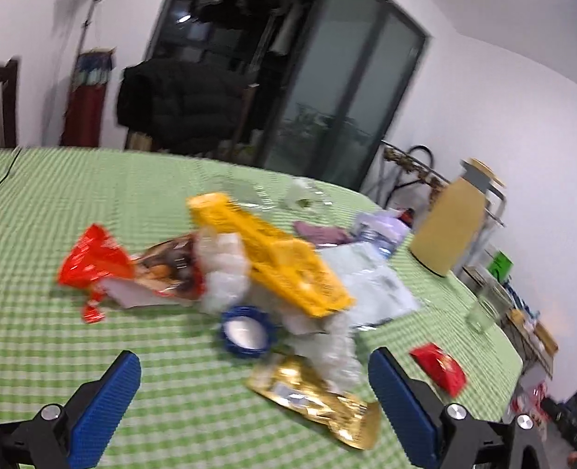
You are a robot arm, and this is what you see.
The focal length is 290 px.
- closer to camera: point (400, 346) or point (349, 231)?
- Pretty sure it's point (400, 346).
- How far away does point (56, 133) sit from the point where this was shot, in m?
- 1.197 m from the camera.
- Is point (238, 285) less than 0.19 m from the camera?
- no
- camera to point (123, 138) distance pls
In m, please.
- Roughly 1.589 m from the viewpoint.
- Point (73, 193) and point (250, 273): which is further from the camera?
- Point (73, 193) sits farther back.
- What is the distance between point (349, 231) and point (250, 273), measured point to point, in m?
- Close to 0.389 m.
- Report the point-to-point distance between point (400, 346) and point (238, 285). In m, please.
- About 0.248 m, straight-line.
